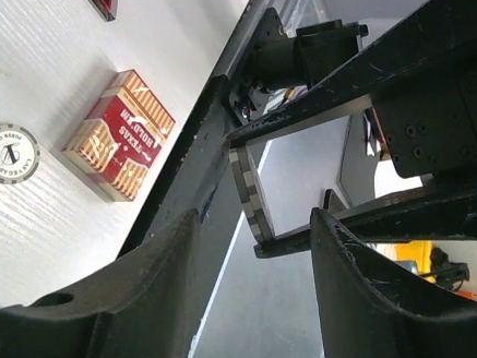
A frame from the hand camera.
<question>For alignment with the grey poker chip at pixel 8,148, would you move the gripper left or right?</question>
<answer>left</answer>
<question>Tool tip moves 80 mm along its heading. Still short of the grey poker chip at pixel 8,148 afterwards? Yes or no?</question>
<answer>Yes</answer>
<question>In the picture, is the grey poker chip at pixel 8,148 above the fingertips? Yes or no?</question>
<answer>Yes</answer>
